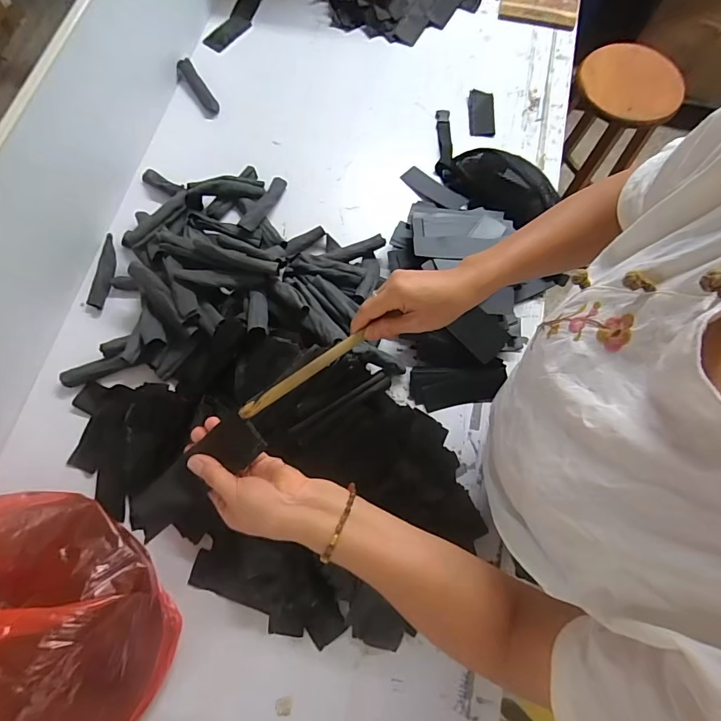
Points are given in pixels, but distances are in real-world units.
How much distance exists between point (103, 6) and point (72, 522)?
3.012 feet

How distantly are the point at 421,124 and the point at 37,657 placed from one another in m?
1.089

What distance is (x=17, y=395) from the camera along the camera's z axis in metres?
0.758

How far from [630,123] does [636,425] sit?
1.271m

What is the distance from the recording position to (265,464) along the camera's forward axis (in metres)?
0.425

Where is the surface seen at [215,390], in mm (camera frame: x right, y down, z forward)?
(-231, 46, 656)

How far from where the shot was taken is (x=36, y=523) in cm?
52.7

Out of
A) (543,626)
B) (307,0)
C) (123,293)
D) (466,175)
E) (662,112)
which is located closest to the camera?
(543,626)

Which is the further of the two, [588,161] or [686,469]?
[588,161]

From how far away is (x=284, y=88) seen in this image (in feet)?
3.077

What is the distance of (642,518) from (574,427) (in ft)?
0.215

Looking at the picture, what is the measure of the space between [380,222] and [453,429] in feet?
1.450

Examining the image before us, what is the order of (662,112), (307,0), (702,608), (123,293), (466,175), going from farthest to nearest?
(662,112), (307,0), (466,175), (123,293), (702,608)

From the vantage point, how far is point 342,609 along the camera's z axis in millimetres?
638

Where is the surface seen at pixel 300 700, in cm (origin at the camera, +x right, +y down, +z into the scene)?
(-8.8, 49.5, 61.5)

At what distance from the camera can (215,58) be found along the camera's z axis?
3.143 feet

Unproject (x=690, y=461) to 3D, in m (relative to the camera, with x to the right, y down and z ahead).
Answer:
(0.168, 0.051, 0.216)

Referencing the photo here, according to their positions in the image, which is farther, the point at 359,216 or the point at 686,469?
the point at 359,216

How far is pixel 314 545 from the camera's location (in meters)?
0.373

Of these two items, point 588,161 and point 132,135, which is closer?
point 132,135

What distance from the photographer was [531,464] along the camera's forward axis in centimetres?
31.2

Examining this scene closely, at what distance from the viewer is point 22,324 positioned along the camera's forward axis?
76.8cm

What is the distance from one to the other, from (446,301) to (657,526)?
0.878 feet
